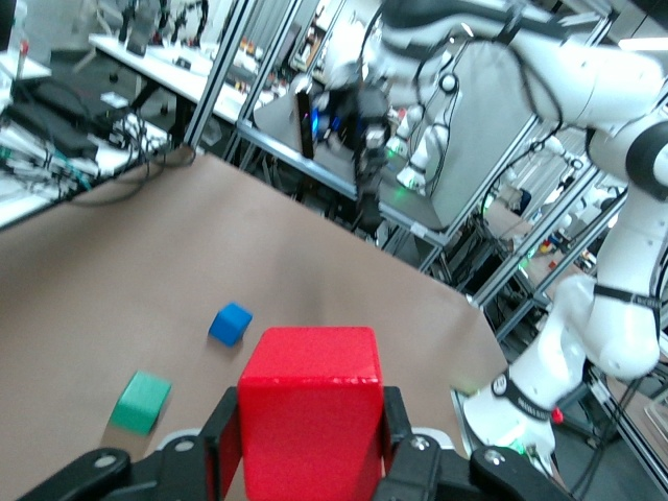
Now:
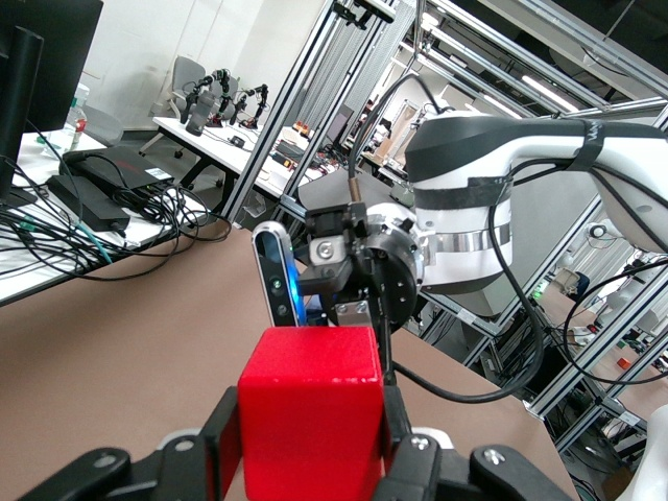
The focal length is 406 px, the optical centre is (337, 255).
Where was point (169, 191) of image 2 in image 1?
[129, 118]
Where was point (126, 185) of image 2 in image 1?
[88, 112]
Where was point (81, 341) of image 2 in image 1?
[86, 257]
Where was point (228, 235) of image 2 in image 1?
[193, 161]
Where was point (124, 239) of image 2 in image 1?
[98, 166]
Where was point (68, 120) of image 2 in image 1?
[11, 43]
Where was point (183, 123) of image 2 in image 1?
[122, 43]
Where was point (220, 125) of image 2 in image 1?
[162, 45]
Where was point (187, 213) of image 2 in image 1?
[150, 140]
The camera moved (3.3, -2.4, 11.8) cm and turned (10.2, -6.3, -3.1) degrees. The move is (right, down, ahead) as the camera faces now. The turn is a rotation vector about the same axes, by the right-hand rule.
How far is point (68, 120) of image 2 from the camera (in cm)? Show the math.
Match in image 1: (11, 43)
Lens distortion: small
With the camera's turn undone = (11, 43) rotated by (-10.2, 6.3, 3.1) degrees = (106, 126)
Shift in x = 106 - 68 = 38 px
Pixels from centre = 106 - 337 = -231 px
Depth = (focal length · move right - pixels from centre · move ahead) / shift = (406 · 3.3 - (-231) · 11.8) / 38 = (1339.8 - (-2725.8)) / 38 = 4065.6 / 38 = 107.0 cm
